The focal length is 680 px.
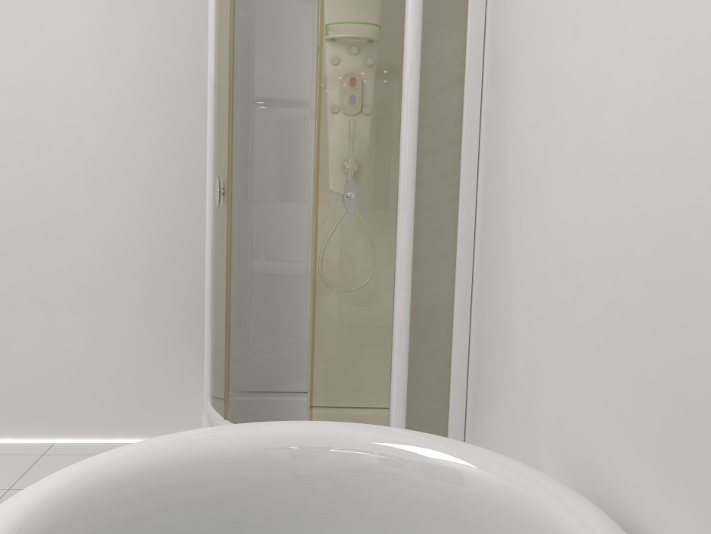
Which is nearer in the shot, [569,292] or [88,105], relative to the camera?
[569,292]

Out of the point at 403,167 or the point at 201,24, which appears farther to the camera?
the point at 201,24

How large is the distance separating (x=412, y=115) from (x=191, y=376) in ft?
5.31

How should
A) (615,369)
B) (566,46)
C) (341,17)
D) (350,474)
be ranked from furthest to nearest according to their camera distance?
(341,17) > (566,46) > (350,474) > (615,369)

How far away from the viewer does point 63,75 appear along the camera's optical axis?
283 centimetres

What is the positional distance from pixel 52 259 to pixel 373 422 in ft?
5.36

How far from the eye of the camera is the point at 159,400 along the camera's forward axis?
301 cm

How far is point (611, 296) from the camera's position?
121 cm

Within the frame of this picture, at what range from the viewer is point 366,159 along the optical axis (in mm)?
2072

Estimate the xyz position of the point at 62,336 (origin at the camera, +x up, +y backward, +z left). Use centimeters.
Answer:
(-30, -294, 127)

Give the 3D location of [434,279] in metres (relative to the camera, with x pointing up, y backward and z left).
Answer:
(-0.04, -2.13, -0.25)

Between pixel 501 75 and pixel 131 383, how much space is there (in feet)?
6.74

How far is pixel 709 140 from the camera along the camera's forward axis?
36.5 inches

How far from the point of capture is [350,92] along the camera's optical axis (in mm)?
2049

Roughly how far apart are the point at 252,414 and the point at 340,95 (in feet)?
5.00

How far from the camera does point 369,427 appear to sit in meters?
1.38

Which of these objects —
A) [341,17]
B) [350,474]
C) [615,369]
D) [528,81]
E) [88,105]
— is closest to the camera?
[615,369]

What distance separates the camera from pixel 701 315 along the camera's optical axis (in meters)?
0.94

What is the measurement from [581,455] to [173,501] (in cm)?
78

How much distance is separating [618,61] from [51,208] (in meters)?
2.43

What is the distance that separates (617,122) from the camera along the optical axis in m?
1.20

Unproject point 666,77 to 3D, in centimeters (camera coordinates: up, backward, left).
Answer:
(29, -104, -48)

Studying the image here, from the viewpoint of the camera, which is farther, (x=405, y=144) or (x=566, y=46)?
(x=405, y=144)
